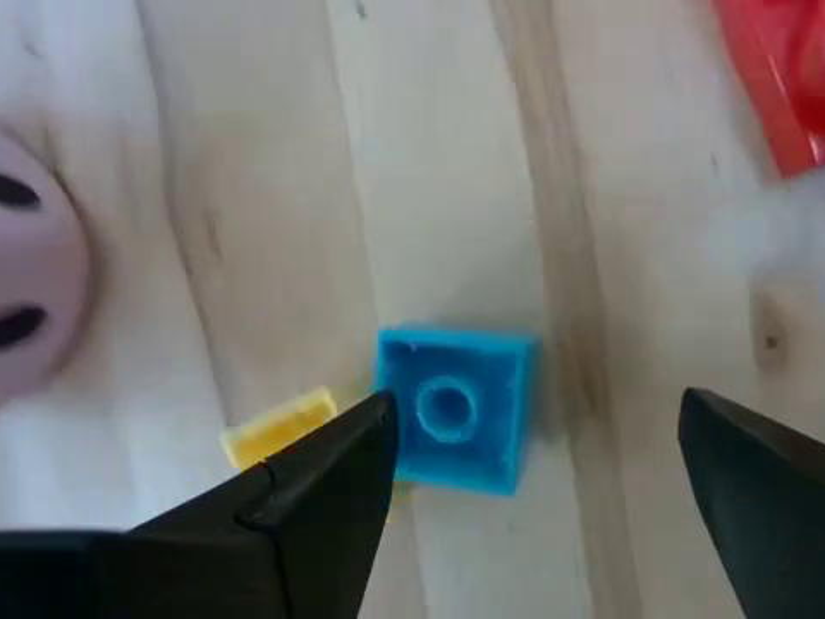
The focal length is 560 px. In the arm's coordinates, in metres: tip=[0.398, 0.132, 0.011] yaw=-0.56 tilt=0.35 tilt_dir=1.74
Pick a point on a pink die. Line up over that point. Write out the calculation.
Pink die: pixel (0, 294)
Going straight down, the gripper lands at: (560, 385)
Offset right in the image ≈ -0.129 m
Offset up in the image ≈ 0.022 m
Image right, in the arm's axes = (cos(yaw), sin(yaw)) = (cos(-0.56), sin(-0.56)) = (0.847, -0.531)
Image up, in the arm's axes = (-sin(yaw), cos(yaw)) = (0.531, 0.847)
Move = offset right * image right + offset up * image up = -0.129 * (0.847, -0.531) + 0.022 * (0.531, 0.847) = (-0.098, 0.087) m
New position = tip + move = (0.398, 0.132) + (-0.098, 0.087) = (0.300, 0.219) m
Distance to move = sqrt((-0.098)^2 + 0.087^2) = 0.131 m
Already lined up (within 0.02 m)? 0.131 >= 0.02, so no
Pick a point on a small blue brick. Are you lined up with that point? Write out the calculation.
Small blue brick: pixel (451, 410)
Going straight down, the gripper lands at: (560, 385)
Offset right in the image ≈ -0.021 m
Offset up in the image ≈ -0.001 m
Image right, in the arm's axes = (cos(yaw), sin(yaw)) = (cos(-0.56), sin(-0.56)) = (0.847, -0.531)
Image up, in the arm's axes = (-sin(yaw), cos(yaw)) = (0.531, 0.847)
Move = offset right * image right + offset up * image up = -0.021 * (0.847, -0.531) + (-0.001) * (0.531, 0.847) = (-0.018, 0.010) m
New position = tip + move = (0.398, 0.132) + (-0.018, 0.010) = (0.380, 0.142) m
Distance to move = sqrt((-0.018)^2 + 0.010^2) = 0.021 m
Lined up (within 0.02 m)? 0.021 >= 0.02, so no
